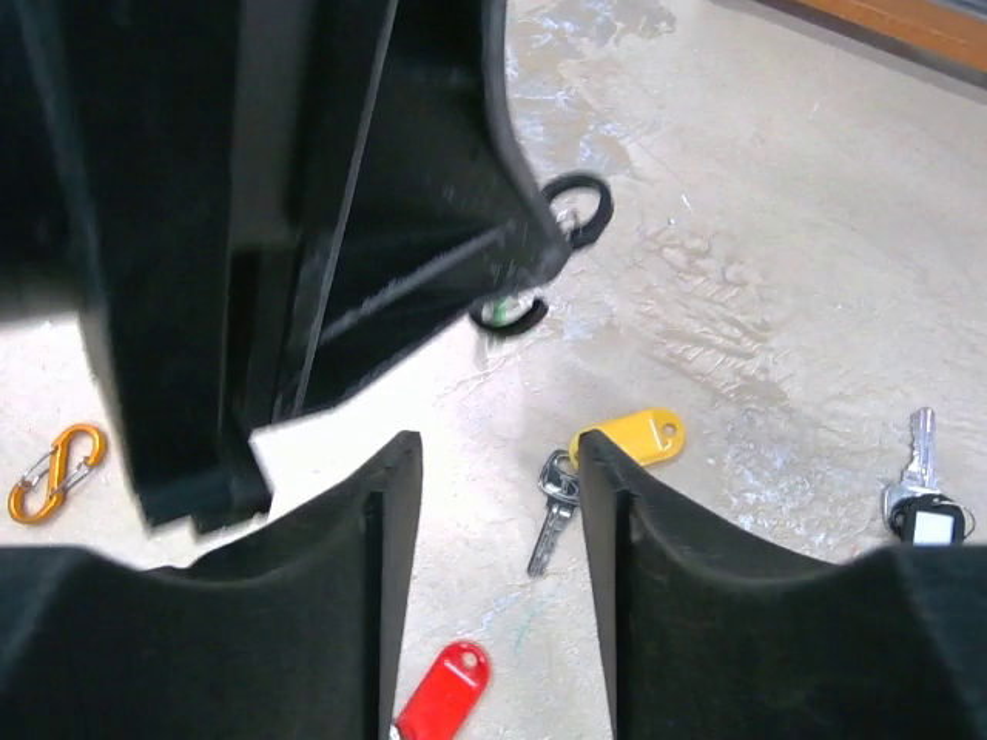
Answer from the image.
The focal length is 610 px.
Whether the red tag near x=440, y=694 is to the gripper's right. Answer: No.
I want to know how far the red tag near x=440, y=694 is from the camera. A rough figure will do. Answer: 24 centimetres.
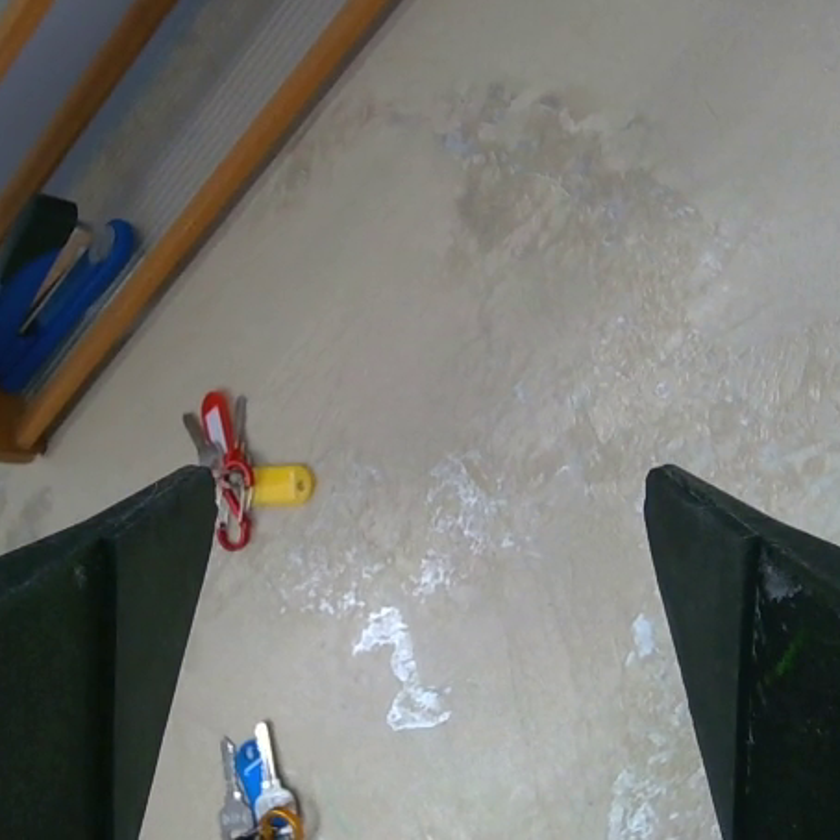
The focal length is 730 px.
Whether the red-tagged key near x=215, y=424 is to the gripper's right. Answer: No.
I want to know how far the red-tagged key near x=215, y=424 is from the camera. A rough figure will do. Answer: 42 centimetres.
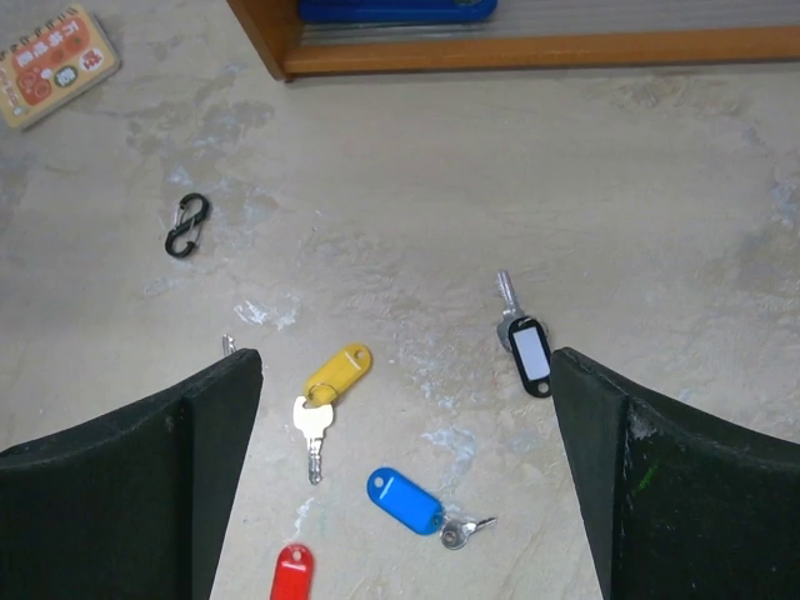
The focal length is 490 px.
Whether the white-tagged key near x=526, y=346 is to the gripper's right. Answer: Yes.
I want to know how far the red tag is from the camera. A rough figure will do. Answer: 28 centimetres.
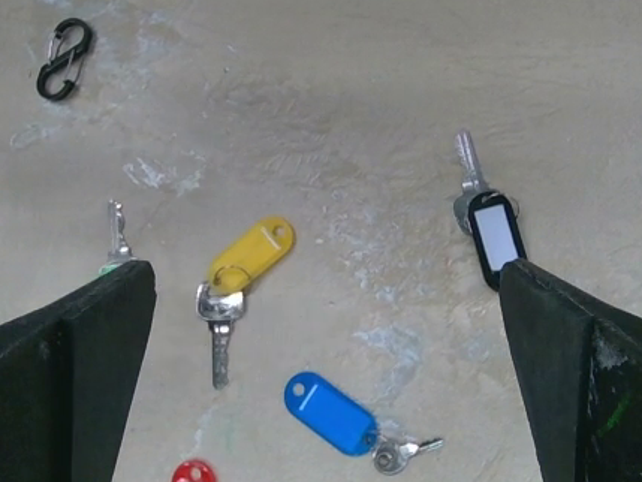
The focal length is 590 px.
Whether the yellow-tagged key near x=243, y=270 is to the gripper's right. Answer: No.
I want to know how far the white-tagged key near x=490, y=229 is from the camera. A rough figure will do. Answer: 28 centimetres.
